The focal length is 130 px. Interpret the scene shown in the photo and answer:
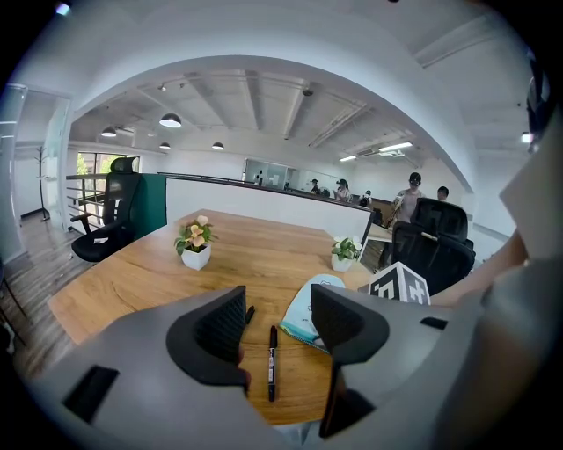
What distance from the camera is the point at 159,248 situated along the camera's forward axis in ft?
1.234

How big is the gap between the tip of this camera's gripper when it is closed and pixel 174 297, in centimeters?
30.5

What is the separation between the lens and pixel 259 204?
973 millimetres

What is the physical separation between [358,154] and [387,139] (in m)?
1.371

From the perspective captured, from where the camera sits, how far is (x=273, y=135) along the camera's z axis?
5001 millimetres

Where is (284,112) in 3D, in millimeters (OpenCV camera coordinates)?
(147, -3590, 3643)

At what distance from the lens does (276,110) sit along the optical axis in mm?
3564

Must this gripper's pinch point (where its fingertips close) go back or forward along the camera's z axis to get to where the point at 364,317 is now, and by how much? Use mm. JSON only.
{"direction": "back", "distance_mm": 64}

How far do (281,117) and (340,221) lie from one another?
4679mm

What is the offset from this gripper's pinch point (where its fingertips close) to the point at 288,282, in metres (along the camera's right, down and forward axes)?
(0.019, 0.135, 0.279)

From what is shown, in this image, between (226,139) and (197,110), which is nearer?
(197,110)

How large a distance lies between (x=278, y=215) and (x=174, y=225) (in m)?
0.685

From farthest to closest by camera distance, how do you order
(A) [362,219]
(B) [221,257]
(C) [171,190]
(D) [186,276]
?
(A) [362,219]
(C) [171,190]
(B) [221,257]
(D) [186,276]

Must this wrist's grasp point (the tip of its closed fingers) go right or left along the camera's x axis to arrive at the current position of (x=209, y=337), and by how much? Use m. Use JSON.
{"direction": "left", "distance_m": 0.041}

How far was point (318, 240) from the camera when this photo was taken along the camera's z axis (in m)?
0.800

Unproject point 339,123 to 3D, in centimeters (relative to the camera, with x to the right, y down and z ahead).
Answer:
(176.8, -291.6, 319.9)

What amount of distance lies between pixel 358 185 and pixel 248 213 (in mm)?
5777

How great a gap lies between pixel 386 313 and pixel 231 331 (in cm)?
8.5

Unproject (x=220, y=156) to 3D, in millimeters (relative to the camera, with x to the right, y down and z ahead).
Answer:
(-2552, -2824, 5062)

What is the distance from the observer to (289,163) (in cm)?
535.1

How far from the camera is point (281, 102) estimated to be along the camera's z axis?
3.116m

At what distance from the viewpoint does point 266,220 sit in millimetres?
1002

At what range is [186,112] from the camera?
321.9cm

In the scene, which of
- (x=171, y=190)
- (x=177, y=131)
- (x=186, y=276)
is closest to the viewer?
(x=186, y=276)

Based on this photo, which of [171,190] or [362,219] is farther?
[362,219]

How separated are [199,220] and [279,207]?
2.244ft

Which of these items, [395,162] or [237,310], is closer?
[237,310]
